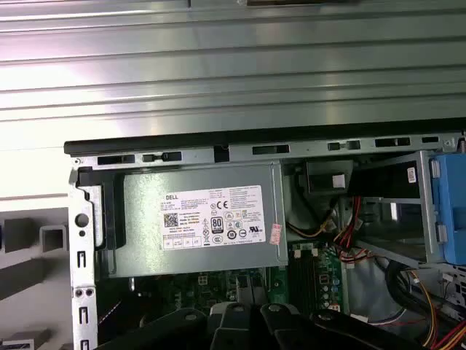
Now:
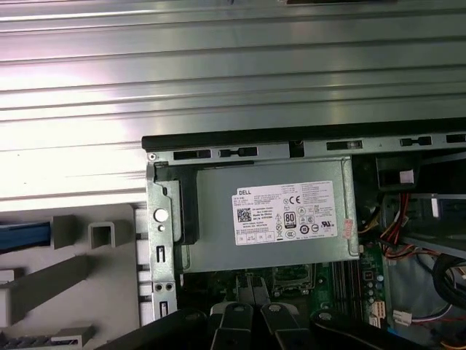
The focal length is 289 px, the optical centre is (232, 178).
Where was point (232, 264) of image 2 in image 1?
[159, 269]
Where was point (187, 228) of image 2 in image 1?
[109, 233]
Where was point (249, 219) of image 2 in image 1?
[175, 224]
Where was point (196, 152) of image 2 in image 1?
[120, 157]
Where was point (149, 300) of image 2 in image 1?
hidden
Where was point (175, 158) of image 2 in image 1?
[99, 163]
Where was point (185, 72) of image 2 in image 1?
[143, 75]
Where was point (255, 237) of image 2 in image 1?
[181, 242]
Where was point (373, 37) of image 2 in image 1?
[333, 39]
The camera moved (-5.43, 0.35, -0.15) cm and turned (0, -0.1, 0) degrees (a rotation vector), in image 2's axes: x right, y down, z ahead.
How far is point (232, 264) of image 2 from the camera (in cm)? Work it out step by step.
In image 1: (159, 269)
Lens distortion: small
Without the rotation = (159, 269) rotated by (0, 0.1, 0) degrees = (160, 269)
Disparity in x = 160 - 232 = -72 px
Pixels from centre = 160 - 232 = -72 px
Depth = (focal length * move right - pixels from centre * move ahead) / disparity = (289 * (-5.43) - (-72) * (-0.15)) / (-72) = (-1569.27 - 10.8) / (-72) = -1580.07 / (-72) = 21.9 cm
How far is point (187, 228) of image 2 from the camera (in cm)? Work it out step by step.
In image 1: (109, 233)
Lens distortion: small
Without the rotation = (109, 233) rotated by (0, 0.1, 0) degrees = (110, 233)
Disparity in x = 110 - 187 = -77 px
Pixels from centre = 110 - 232 = -122 px
Depth = (focal length * move right - pixels from centre * move ahead) / disparity = (289 * (-5.43) - (-122) * (-0.15)) / (-77) = (-1569.27 - 18.3) / (-77) = -1587.57 / (-77) = 20.6 cm
